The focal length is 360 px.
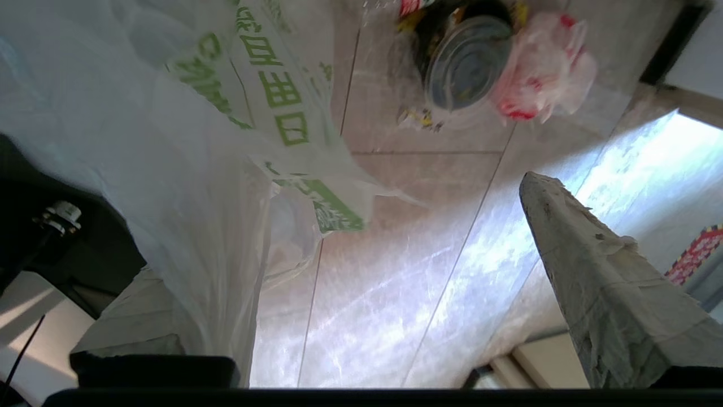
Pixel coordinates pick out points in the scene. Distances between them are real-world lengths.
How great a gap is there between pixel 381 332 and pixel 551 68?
0.748 metres

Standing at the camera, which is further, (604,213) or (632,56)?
(604,213)

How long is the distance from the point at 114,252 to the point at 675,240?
73.06 inches

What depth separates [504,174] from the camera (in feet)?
2.738

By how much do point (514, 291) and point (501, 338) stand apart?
0.274 meters

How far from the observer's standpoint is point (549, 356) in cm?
138.0

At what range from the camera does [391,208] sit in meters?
0.757

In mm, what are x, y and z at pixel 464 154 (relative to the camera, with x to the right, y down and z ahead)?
(209, -104, 750)

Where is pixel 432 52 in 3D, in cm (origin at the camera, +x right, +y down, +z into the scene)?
(10.5, -22.8, 54.7)

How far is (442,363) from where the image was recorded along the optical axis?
4.163 ft

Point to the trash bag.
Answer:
(170, 170)

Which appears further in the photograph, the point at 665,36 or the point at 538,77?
the point at 665,36

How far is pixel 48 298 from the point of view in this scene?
336mm

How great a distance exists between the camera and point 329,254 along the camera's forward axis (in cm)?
75.5

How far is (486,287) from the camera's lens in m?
1.090

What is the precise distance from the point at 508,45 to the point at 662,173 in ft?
2.935

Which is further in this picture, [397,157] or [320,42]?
[397,157]

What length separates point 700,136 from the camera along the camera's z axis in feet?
3.553
